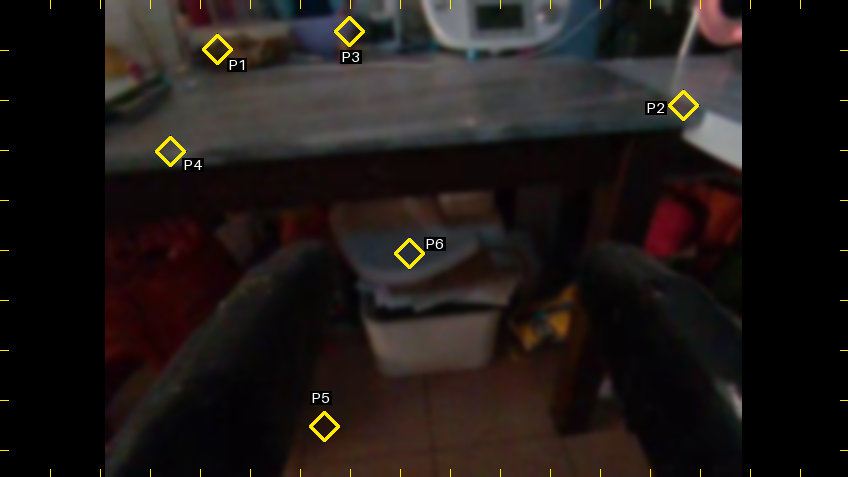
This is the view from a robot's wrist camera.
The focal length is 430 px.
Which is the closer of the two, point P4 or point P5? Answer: point P4
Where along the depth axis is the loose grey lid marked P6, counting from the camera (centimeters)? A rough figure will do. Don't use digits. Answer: ninety-two centimetres
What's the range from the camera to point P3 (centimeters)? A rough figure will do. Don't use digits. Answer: eighty-three centimetres
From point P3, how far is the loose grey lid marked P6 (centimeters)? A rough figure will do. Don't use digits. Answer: forty-six centimetres
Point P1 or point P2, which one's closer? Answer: point P2
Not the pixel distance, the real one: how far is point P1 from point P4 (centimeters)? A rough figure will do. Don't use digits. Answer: thirty-nine centimetres
